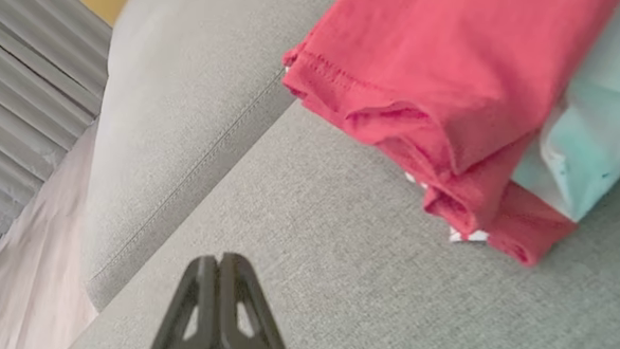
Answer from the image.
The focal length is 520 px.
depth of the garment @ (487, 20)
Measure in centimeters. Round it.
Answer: It's roughly 17 centimeters from the lens.
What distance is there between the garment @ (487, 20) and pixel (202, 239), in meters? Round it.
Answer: Around 0.22 meters.
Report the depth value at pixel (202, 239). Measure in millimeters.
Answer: Roughly 335 millimeters.
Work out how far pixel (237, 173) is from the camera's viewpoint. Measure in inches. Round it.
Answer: Roughly 15 inches.
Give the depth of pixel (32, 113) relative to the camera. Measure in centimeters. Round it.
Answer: Close to 333 centimeters.
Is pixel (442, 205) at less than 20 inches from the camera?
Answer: Yes.
